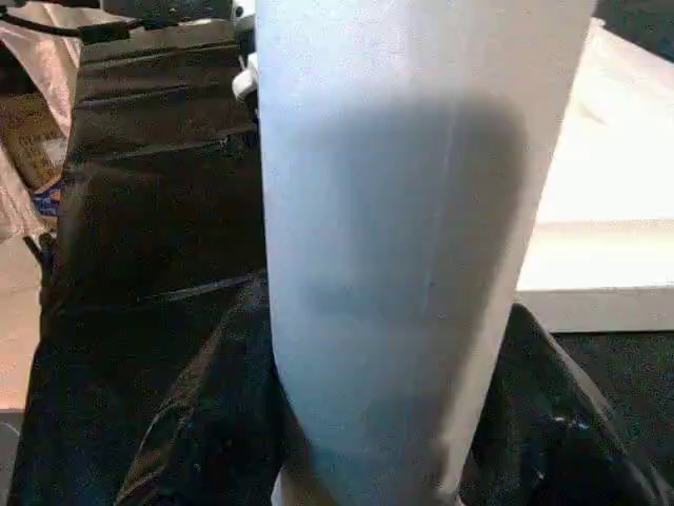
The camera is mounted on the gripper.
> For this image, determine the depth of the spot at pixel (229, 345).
The camera sees the spot at pixel (229, 345) at a depth of 6.8 centimetres.
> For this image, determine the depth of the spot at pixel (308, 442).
The camera sees the spot at pixel (308, 442) at a depth of 7.0 centimetres.
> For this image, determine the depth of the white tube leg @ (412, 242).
The camera sees the white tube leg @ (412, 242) at a depth of 5.2 centimetres.
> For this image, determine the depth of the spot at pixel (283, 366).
The camera sees the spot at pixel (283, 366) at a depth of 6.8 centimetres.
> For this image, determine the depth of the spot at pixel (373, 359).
The camera sees the spot at pixel (373, 359) at a depth of 5.9 centimetres.
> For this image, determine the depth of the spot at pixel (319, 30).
The camera sees the spot at pixel (319, 30) at a depth of 4.5 centimetres.
